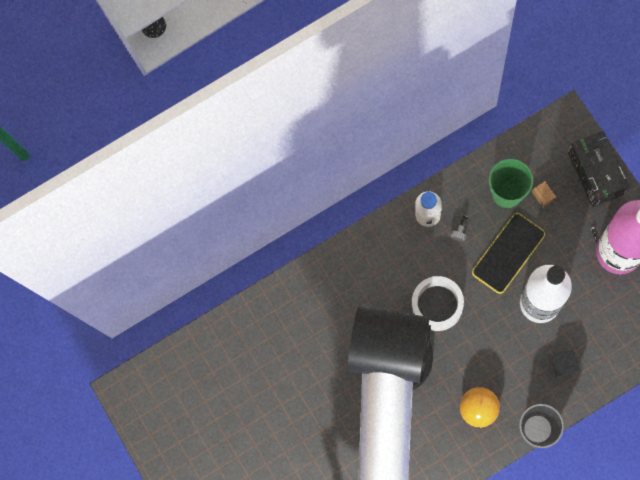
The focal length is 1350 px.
need distance the phone near (x=508, y=253) to the block near (x=543, y=194)
(in m) Number only.
0.13

What depth would a depth sensor at the camera report for the block near (x=543, y=194) (m)? Number only.
2.55

Guess how far the phone near (x=508, y=253) is from the lens. (in m) Number only.
2.55

In the actual world, the cup near (x=510, y=182) is how far from pixel (x=419, y=385) (m)? Number only.
0.43

What is the distance between the camera and the cup near (x=510, y=182) (m)? Number only.
2.58

